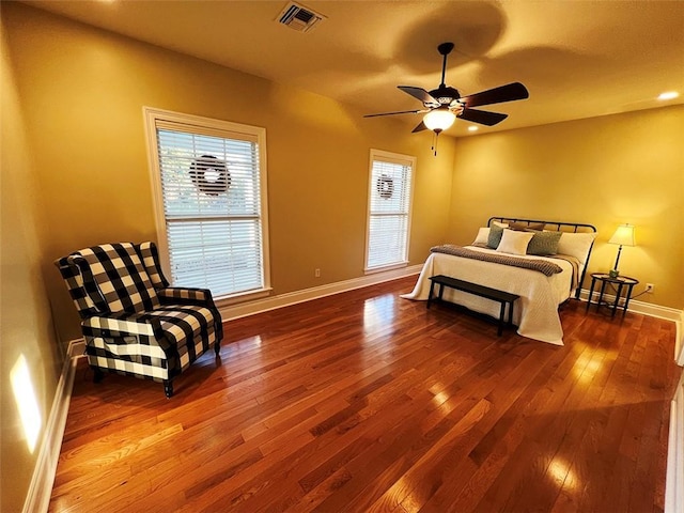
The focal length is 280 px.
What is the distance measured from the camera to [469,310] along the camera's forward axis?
3562 mm

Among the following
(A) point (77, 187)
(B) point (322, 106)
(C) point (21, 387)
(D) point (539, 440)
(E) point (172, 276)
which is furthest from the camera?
(B) point (322, 106)

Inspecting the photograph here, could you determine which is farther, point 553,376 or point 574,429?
point 553,376

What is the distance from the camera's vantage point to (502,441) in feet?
5.63

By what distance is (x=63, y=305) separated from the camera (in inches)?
92.5

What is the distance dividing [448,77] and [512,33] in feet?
2.65

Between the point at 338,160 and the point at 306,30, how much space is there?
1.77m

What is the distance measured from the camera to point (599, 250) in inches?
160

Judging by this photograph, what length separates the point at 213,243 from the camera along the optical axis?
3066 millimetres

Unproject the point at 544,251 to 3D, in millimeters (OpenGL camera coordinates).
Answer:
(2816, 67, -3959)

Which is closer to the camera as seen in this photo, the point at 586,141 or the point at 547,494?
the point at 547,494

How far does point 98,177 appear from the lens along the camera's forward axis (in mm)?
2369

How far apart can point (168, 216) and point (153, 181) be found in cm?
34

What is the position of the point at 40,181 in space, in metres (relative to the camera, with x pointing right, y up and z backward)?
(-2.28, 0.57, -2.15)

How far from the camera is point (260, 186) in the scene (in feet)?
10.6

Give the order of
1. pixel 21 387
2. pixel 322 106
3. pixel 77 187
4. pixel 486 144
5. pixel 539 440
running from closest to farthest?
pixel 21 387 → pixel 539 440 → pixel 77 187 → pixel 322 106 → pixel 486 144

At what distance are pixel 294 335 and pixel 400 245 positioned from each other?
9.41 feet

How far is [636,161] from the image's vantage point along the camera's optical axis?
3.69 metres

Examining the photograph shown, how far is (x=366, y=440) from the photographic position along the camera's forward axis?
170 cm

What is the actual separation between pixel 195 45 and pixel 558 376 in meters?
4.15

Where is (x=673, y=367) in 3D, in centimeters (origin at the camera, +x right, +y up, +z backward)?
(293, -98, -251)

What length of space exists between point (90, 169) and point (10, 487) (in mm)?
2178

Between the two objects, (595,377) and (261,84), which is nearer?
(595,377)
